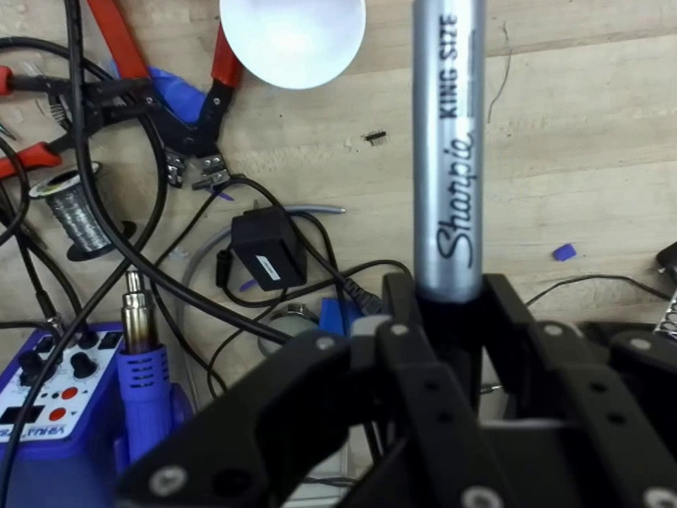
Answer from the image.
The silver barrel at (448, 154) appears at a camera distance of 14 centimeters.
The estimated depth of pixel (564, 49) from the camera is 34 centimeters.
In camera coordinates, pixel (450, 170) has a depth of 14 centimeters.
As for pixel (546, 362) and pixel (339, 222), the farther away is pixel (339, 222).
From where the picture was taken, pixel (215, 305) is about 33 centimeters away.
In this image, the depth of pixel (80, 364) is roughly 43 centimeters.
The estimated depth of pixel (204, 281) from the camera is 46 centimeters.
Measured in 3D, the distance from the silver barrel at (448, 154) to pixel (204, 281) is 36 centimeters.
